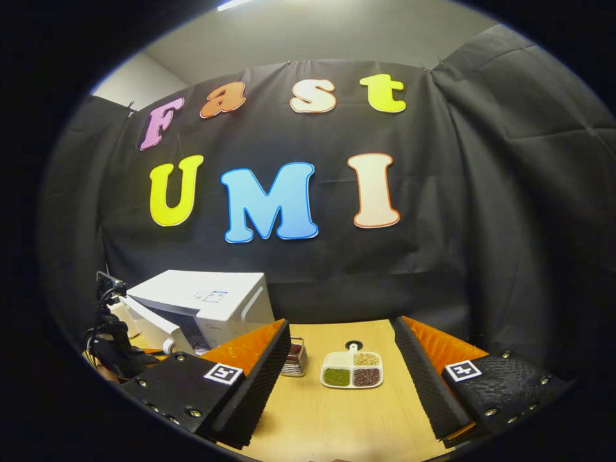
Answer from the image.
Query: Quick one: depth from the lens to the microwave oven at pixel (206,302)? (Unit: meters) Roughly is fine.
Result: about 0.41 m
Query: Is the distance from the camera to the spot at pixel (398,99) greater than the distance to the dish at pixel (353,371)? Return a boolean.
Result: true
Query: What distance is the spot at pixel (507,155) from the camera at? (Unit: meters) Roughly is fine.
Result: about 0.36 m
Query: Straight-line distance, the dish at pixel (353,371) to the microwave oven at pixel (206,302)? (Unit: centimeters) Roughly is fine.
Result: about 41 cm
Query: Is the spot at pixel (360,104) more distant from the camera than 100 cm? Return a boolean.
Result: false
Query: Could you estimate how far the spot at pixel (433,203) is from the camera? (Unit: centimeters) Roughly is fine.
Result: about 63 cm
